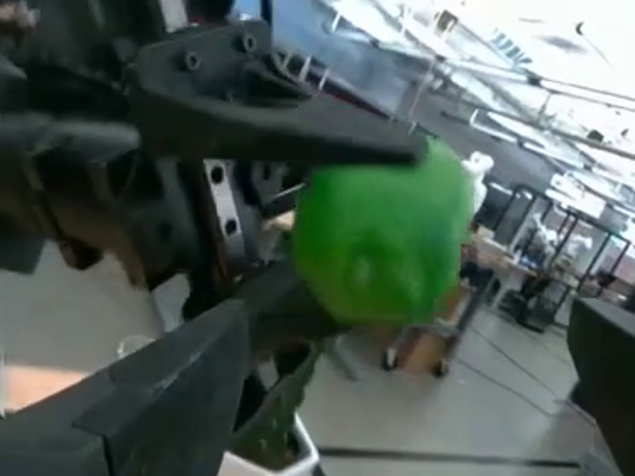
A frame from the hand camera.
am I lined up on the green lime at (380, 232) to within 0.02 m Yes
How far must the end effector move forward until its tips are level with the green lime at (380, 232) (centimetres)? 3.0 cm
